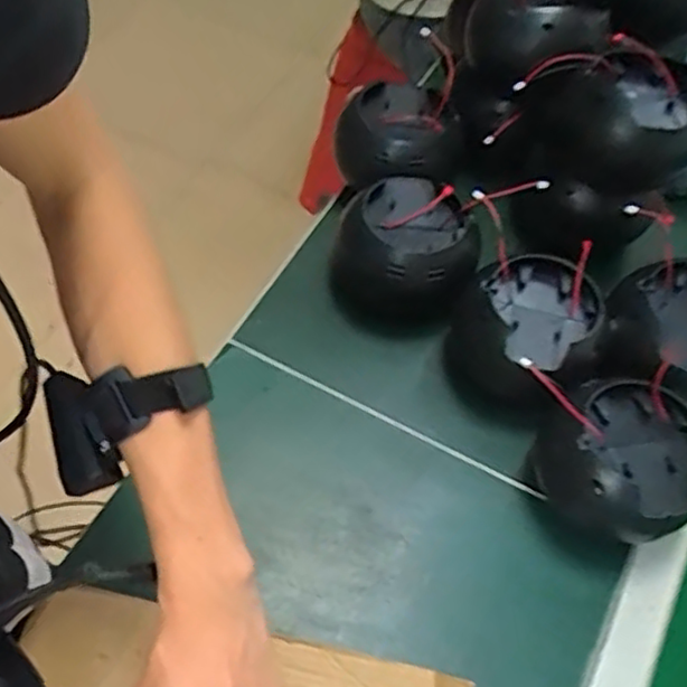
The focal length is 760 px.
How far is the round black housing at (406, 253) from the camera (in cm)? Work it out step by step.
Edges: (330, 252), (480, 251)
True span ≈ 14.7 cm
Apparent span = √((480 - 330)² + (252 - 251)²) = 150 px
Distance = focal length × true span / apparent span = 760 × 14.7 / 150 = 74.5 cm
